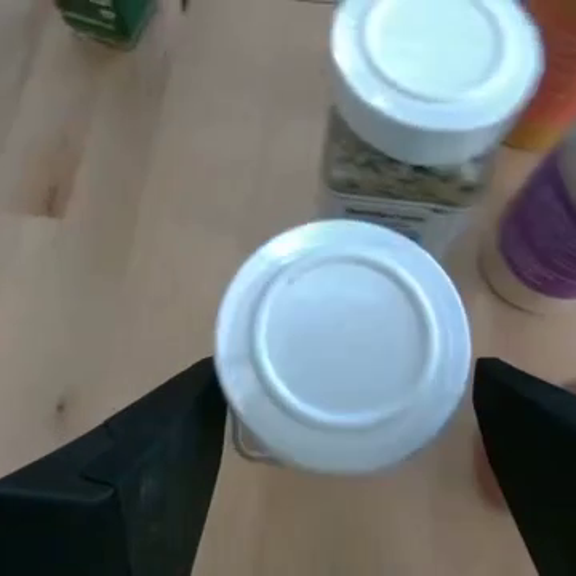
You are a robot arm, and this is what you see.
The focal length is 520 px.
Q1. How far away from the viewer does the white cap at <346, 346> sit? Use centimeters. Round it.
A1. Around 9 cm

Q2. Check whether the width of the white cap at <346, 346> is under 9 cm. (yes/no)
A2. Yes

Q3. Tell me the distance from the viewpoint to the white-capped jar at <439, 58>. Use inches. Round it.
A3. Around 4 in

